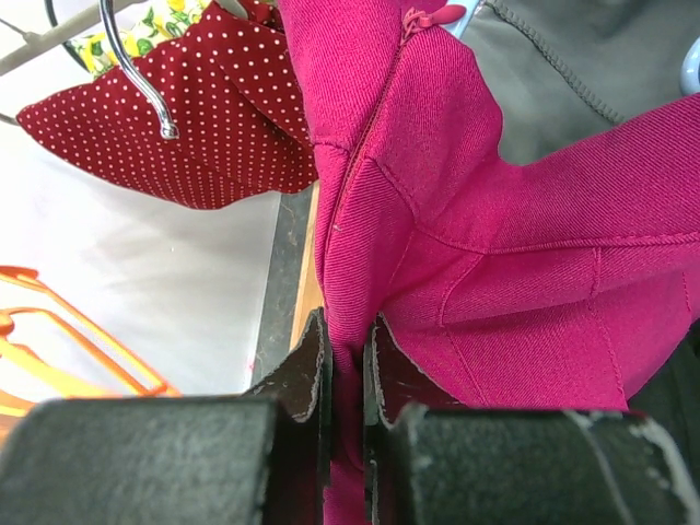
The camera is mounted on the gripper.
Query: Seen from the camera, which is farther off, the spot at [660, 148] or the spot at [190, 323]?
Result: The spot at [190, 323].
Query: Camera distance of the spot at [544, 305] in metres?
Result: About 0.15 m.
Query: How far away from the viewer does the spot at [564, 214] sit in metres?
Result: About 0.14 m.
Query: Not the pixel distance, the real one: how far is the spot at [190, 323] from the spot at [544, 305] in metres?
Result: About 0.70 m.
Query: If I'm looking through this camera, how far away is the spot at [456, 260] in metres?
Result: About 0.14 m.
